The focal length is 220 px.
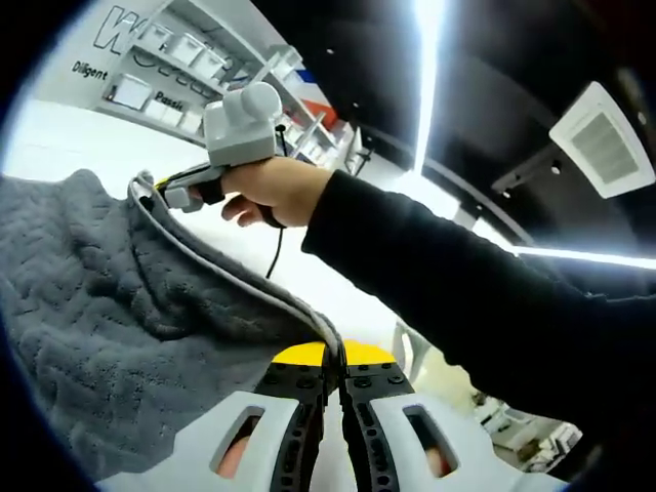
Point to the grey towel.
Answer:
(97, 308)

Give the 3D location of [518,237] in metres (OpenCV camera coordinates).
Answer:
(4.760, -0.203, 4.036)

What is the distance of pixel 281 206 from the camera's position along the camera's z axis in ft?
0.69

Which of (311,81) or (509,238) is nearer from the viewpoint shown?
(311,81)

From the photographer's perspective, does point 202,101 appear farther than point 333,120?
No

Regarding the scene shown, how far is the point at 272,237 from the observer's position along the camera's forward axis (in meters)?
0.43

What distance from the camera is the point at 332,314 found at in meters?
0.29

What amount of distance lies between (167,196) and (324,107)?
4.82 m

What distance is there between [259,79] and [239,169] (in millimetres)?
2517

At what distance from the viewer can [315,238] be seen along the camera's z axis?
0.19m

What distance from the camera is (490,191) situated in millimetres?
3548

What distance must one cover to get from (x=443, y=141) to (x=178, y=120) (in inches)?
160.30

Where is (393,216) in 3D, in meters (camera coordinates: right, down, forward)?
(0.049, -0.023, 0.168)

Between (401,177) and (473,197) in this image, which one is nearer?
(473,197)

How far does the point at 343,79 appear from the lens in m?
2.97

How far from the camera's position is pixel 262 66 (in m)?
1.76

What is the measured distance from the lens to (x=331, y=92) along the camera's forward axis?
3590 mm

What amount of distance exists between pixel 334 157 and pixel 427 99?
304.6cm
